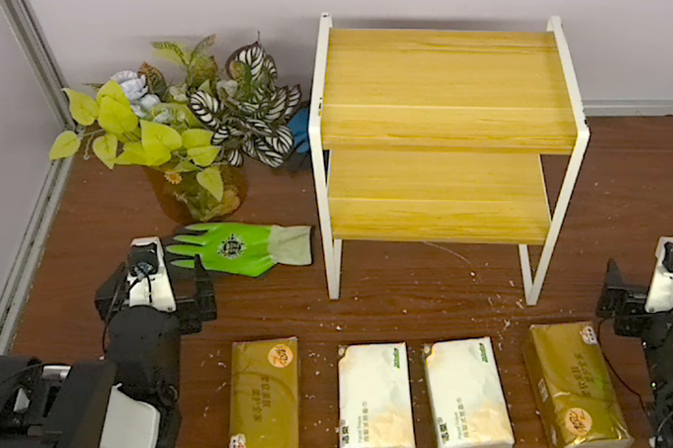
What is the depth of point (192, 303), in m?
0.829
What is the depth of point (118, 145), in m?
0.916
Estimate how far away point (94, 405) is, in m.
0.509
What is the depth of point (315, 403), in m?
0.900
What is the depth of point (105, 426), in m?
0.528
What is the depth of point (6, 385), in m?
0.508
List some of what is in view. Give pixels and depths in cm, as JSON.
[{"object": "amber translucent plastic vase", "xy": [187, 192], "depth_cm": 102.9}, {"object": "artificial green leafy plant", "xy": [191, 108], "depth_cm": 84.5}]
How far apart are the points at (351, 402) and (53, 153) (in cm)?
50.5
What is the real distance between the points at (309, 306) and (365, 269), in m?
0.102
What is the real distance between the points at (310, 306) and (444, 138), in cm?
37.5
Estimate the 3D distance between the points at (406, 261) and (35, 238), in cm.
61.2
